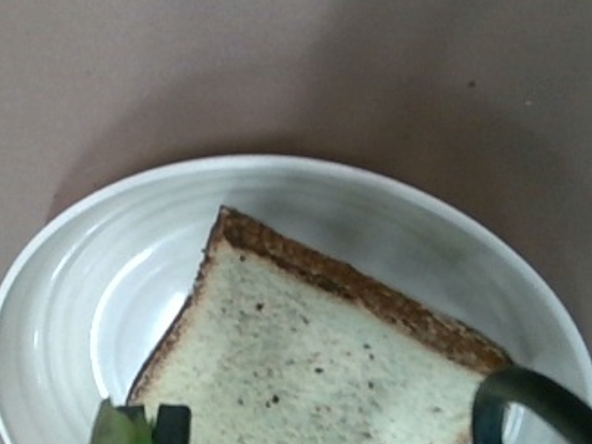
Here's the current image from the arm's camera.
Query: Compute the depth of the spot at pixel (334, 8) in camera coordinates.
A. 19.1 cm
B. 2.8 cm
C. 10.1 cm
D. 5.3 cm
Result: A
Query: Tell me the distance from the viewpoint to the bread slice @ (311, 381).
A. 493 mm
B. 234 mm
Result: B
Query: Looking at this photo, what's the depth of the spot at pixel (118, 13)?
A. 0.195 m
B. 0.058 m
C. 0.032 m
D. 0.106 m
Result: A
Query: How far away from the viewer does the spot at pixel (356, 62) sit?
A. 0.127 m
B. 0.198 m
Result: B
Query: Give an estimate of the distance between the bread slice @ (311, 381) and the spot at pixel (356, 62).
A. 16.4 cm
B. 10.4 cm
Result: B
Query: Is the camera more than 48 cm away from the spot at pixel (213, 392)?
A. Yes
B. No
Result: B
